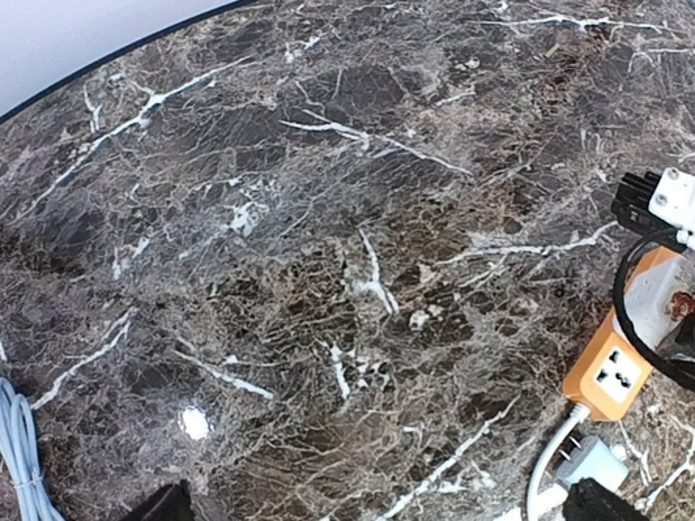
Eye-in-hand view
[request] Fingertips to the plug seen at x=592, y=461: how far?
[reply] Distance is 267 mm.
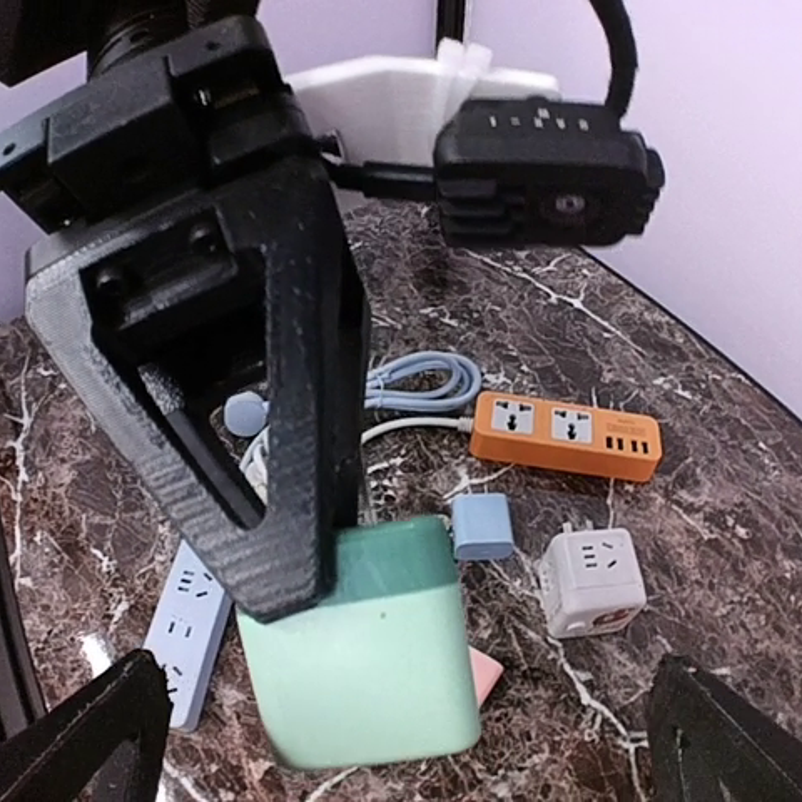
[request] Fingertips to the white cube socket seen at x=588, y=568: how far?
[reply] Distance is 280 mm.
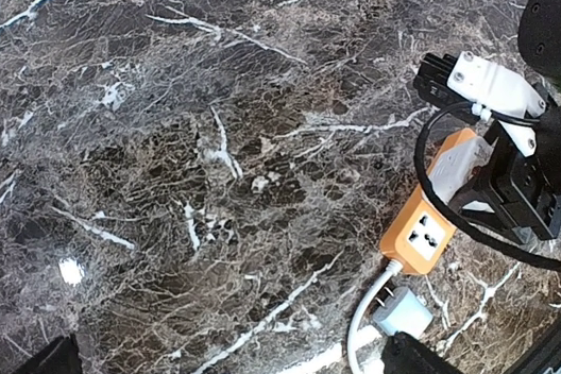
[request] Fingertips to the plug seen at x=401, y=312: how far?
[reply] Distance is 253 mm.
